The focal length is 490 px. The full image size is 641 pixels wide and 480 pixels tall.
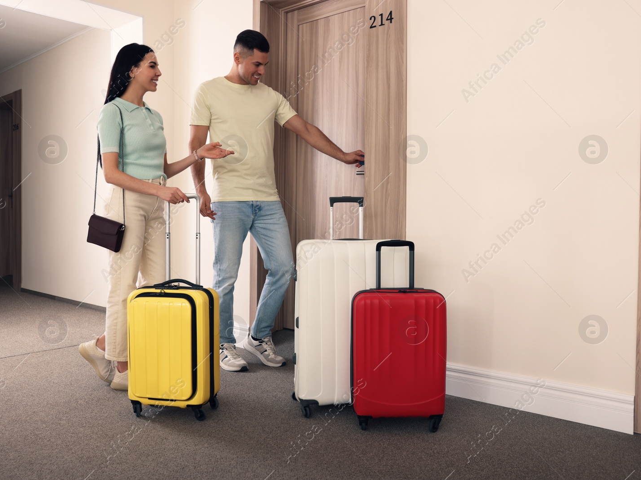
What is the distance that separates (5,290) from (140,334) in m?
4.27

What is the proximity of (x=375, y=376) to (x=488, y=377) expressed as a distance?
596mm

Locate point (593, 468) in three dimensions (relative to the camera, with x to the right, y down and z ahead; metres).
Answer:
(0.83, 0.69, 1.47)

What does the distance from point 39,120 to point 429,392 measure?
15.6 ft

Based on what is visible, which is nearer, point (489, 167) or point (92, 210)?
point (489, 167)

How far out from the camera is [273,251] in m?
2.51

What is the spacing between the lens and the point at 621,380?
5.76 feet

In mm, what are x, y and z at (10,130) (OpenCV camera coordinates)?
(-3564, -1258, 5619)

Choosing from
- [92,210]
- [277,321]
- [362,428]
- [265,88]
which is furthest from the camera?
[92,210]

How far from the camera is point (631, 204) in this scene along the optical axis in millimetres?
1720

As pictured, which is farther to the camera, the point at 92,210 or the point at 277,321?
the point at 92,210

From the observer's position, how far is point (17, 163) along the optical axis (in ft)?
17.0

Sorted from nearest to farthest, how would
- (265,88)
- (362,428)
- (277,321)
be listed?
(362,428) → (265,88) → (277,321)

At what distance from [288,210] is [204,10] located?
1469 mm

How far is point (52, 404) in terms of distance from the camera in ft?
6.53

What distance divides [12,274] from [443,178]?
5.24m

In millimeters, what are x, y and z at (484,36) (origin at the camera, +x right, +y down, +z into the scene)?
(677, -845, 2013)

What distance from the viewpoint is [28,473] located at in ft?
4.70

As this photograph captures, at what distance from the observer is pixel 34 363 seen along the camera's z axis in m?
2.58

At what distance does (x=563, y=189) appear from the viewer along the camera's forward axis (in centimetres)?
185

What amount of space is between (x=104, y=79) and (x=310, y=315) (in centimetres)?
309

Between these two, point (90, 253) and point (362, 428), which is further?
point (90, 253)

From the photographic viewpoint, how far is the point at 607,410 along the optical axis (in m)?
1.77
